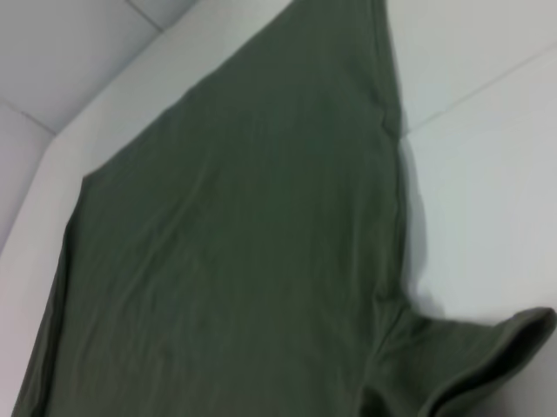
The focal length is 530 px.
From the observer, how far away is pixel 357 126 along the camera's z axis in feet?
1.29

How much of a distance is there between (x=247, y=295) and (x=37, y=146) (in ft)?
3.03

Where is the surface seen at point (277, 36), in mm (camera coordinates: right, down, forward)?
(-7, -195, 590)

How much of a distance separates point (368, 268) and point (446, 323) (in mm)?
60

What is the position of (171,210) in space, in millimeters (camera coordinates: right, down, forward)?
(-114, 0, 541)

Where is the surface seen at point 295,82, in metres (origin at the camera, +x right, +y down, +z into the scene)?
(0.012, -0.122, 0.500)

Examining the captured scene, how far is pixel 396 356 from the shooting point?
0.871 ft

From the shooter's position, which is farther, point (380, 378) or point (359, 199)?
point (359, 199)

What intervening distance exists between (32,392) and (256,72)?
399mm

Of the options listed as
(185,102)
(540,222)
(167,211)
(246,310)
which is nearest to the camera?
(540,222)

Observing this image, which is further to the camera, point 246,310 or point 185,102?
point 185,102

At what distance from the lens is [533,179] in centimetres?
27.3

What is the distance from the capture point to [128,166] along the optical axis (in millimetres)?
710

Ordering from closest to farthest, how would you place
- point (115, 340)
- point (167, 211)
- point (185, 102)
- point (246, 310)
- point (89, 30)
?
point (246, 310), point (115, 340), point (167, 211), point (185, 102), point (89, 30)

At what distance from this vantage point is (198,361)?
1.231 feet

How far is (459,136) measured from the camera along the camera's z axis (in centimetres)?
32.1

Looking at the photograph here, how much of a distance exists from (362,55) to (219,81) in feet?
0.81

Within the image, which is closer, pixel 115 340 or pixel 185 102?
pixel 115 340

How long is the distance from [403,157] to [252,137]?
19.3 centimetres

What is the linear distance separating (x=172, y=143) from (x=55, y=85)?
0.56 m

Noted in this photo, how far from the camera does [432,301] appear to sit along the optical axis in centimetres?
27.5

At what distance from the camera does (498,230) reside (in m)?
0.27

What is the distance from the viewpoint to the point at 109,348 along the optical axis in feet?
1.57
